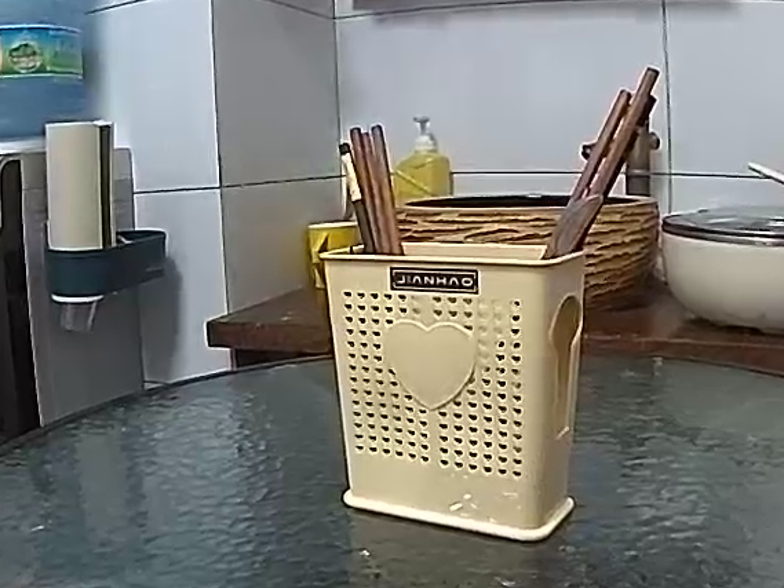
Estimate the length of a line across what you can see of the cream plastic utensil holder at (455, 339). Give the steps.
True size ~ 16.1 cm
Edge pixels: (443, 523), (454, 244)
Apparent size = sqrt((454 - 443)**2 + (523 - 244)**2) = 279 px
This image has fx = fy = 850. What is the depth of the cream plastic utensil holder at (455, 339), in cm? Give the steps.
Distance = focal length * true size / apparent size = 850 * 16.1 / 279 = 49.1 cm
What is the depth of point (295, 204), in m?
1.39
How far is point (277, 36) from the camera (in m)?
1.30
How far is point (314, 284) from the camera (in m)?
1.43
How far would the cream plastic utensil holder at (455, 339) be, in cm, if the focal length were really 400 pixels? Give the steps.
Distance = focal length * true size / apparent size = 400 * 16.1 / 279 = 23.1 cm
